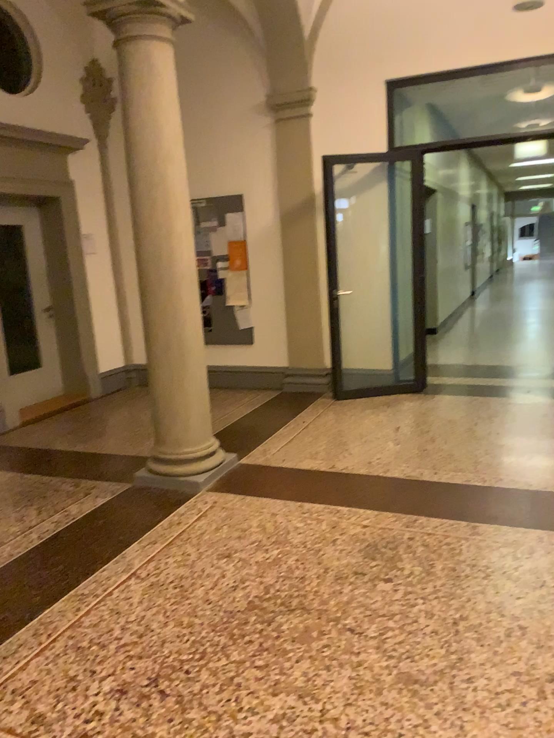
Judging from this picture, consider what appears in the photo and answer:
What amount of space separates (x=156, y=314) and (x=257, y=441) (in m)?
1.41

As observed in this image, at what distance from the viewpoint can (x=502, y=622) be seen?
2400mm

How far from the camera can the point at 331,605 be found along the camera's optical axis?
2.58 meters

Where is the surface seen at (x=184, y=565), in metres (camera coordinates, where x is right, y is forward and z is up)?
(-0.44, 2.98, -1.00)

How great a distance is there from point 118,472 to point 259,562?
1.76m

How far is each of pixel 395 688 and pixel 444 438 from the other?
2752mm

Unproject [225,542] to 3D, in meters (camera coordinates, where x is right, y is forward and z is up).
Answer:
(-0.27, 3.20, -0.95)

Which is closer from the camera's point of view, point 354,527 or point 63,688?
point 63,688

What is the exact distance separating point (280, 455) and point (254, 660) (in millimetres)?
2211

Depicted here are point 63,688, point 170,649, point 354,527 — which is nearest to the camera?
point 63,688

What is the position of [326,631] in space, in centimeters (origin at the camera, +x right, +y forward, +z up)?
(20, 240, -106)

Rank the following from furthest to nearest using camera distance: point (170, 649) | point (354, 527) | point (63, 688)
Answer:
point (354, 527) > point (170, 649) > point (63, 688)

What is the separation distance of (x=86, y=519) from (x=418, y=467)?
2142mm

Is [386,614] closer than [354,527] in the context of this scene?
Yes

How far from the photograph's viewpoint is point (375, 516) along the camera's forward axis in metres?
3.42

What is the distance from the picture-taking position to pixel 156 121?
12.1 feet

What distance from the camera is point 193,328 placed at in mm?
3998

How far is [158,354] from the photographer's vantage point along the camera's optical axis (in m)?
3.94

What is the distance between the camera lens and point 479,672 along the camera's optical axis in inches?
84.1

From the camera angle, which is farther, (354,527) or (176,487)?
(176,487)

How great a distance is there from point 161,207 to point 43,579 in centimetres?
220

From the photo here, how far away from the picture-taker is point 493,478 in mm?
3854

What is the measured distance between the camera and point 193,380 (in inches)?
160
